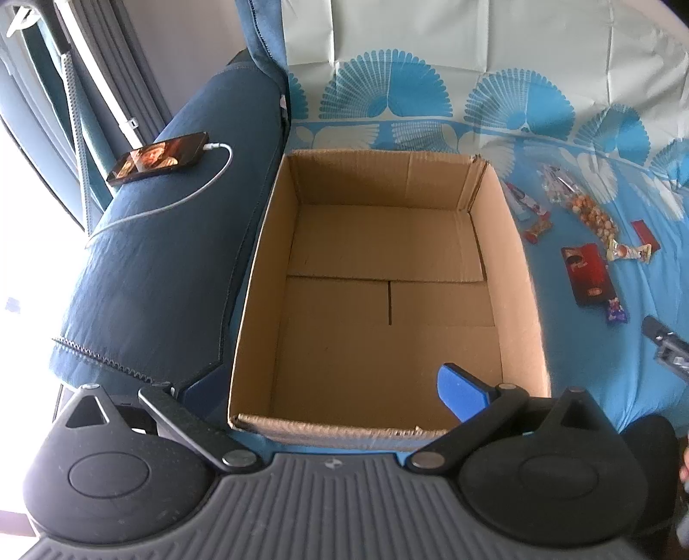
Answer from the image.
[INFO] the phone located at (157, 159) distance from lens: 36.9cm.
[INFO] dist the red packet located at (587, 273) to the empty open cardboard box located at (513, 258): 22.2cm.
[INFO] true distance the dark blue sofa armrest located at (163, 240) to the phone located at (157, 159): 14.2cm.
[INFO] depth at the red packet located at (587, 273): 40.3cm.
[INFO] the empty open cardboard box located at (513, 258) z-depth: 32.1cm.
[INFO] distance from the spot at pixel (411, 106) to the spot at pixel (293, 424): 61.5cm.
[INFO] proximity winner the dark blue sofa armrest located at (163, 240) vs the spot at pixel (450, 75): The dark blue sofa armrest located at (163, 240).
